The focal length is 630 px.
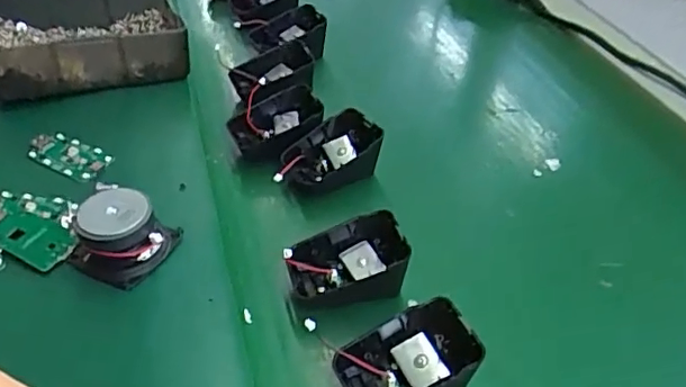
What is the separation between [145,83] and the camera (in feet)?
1.746

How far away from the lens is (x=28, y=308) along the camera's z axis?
0.359 metres

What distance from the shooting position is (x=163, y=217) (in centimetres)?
40.9

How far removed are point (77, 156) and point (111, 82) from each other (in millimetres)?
103

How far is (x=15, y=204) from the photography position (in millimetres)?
411

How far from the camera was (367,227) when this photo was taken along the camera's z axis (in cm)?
37.9

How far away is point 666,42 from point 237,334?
688mm

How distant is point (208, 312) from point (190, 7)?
416 mm

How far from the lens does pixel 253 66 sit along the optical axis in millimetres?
540

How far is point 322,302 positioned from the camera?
364 millimetres

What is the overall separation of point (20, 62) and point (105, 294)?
8.84 inches

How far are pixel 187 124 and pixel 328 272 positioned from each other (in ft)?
0.657

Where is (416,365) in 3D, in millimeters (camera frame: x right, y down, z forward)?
(38, 88, 322)

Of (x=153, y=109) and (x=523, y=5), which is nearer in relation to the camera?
(x=153, y=109)

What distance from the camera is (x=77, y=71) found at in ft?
1.693

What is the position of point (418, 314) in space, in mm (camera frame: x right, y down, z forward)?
(40, 64, 330)

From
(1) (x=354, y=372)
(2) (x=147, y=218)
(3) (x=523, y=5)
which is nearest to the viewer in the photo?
(1) (x=354, y=372)

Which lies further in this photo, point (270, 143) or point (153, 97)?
point (153, 97)

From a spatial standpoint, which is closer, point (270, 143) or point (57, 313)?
point (57, 313)

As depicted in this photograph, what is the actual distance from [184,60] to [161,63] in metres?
0.020

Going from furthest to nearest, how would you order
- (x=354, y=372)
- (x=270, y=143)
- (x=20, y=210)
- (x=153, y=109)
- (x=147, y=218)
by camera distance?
(x=153, y=109), (x=270, y=143), (x=20, y=210), (x=147, y=218), (x=354, y=372)

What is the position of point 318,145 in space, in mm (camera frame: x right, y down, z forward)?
(-18, -36, 465)

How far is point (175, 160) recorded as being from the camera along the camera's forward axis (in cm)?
45.7
